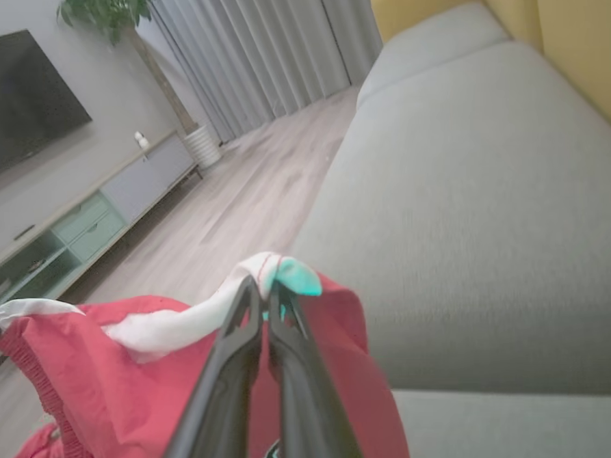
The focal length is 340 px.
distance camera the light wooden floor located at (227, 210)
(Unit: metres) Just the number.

2.129

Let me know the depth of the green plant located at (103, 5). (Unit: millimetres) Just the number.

2609

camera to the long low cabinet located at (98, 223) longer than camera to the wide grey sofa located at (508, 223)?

Yes

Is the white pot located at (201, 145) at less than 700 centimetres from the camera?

Yes

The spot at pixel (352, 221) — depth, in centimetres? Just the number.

64.0

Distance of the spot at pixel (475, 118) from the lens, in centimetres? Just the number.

76.9

